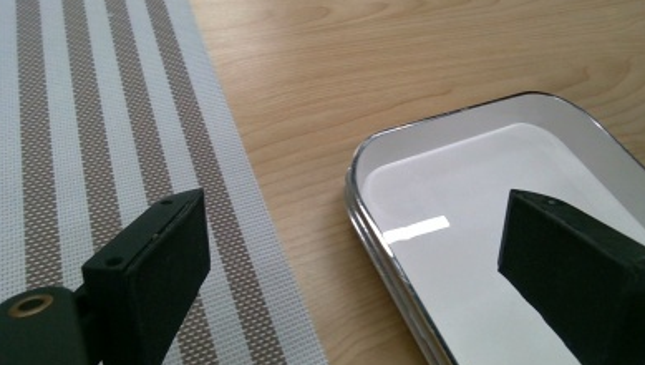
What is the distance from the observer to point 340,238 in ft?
0.54

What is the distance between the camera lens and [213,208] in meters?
0.16

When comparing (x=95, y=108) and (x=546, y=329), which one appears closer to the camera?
(x=546, y=329)

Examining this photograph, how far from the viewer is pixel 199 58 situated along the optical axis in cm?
20.9

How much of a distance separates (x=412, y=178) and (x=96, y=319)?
0.14 m

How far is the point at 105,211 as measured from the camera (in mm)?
151

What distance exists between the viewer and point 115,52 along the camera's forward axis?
200mm

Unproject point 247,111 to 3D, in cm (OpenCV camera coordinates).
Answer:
(-4.0, -3.8, 19.5)

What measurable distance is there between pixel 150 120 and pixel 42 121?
4.7cm

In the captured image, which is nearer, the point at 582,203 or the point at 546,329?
the point at 546,329

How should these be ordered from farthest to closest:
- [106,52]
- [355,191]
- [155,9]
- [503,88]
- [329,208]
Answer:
[503,88]
[155,9]
[106,52]
[329,208]
[355,191]

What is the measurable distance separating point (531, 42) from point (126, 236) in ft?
1.06

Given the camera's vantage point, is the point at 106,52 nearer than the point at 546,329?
No

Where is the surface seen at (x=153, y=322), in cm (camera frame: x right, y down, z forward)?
(-3.2, 2.6, 6.7)

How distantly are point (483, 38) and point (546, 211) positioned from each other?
0.24 meters

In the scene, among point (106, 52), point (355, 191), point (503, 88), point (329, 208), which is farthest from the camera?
point (503, 88)

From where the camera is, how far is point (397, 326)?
0.485 ft

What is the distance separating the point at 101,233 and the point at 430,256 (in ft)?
0.46

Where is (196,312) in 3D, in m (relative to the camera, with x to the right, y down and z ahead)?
(-0.048, 0.050, 0.136)

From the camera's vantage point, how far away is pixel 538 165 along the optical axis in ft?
0.65

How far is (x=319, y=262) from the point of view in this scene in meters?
0.16

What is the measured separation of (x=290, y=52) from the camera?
22.7 centimetres

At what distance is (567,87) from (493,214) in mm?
154
